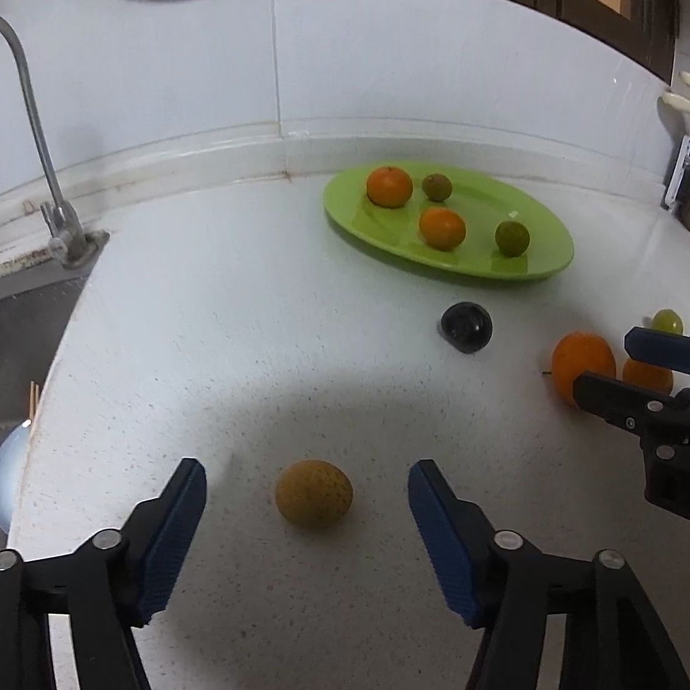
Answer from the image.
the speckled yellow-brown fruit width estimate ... 2.8 cm
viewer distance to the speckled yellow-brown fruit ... 12.5 cm
